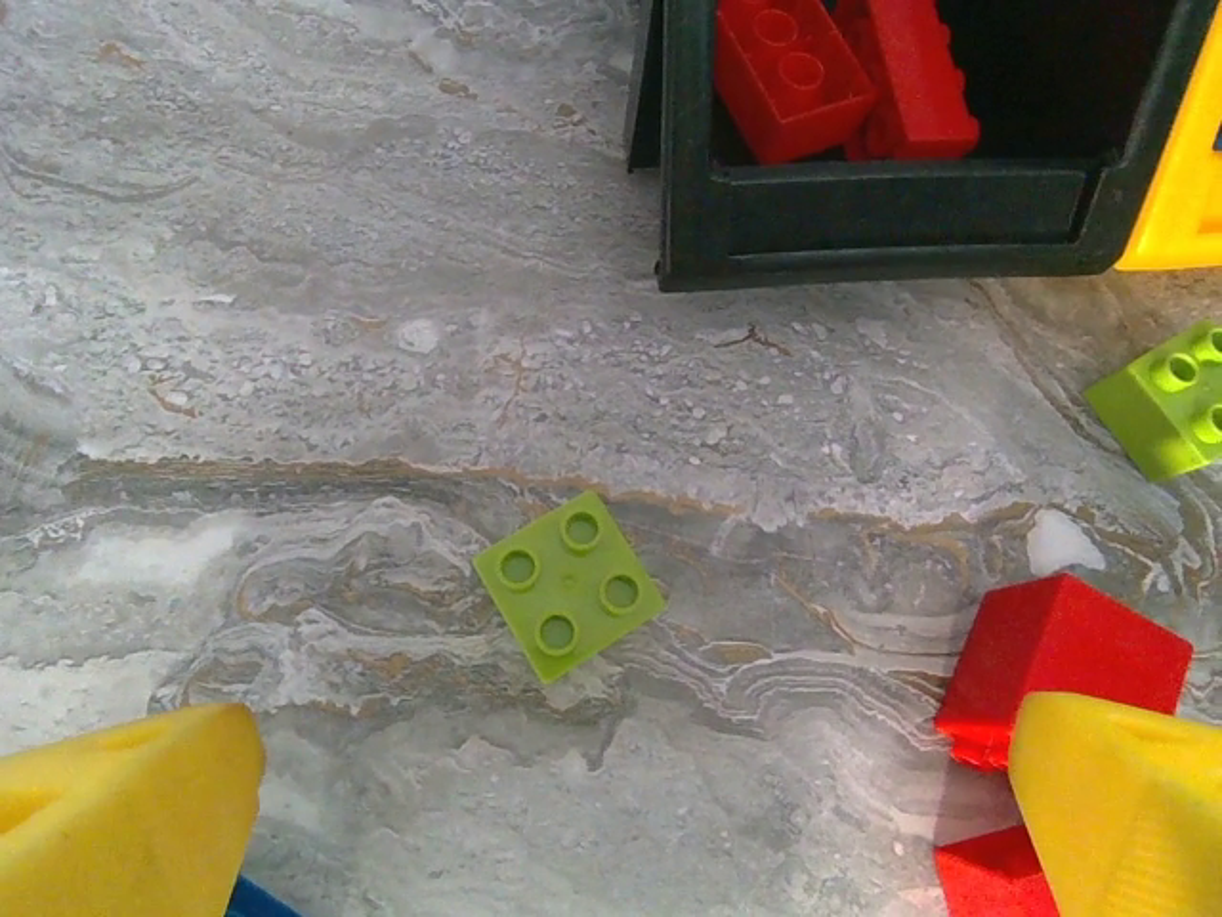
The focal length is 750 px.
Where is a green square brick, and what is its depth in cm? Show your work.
Pixel: (569, 587)
Endpoints: (508, 622), (631, 548)
Apparent span = sqrt((631 - 508)^2 + (622 - 548)^2) = 144 px
True span: about 3.1 cm
Distance = focal length * true span / apparent span = 750 * 3.1 / 144 = 16.1 cm
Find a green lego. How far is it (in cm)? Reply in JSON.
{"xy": [1159, 405], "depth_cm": 19.3}
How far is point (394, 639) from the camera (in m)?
0.175
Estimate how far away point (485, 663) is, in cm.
17.6
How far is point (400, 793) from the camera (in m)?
0.166
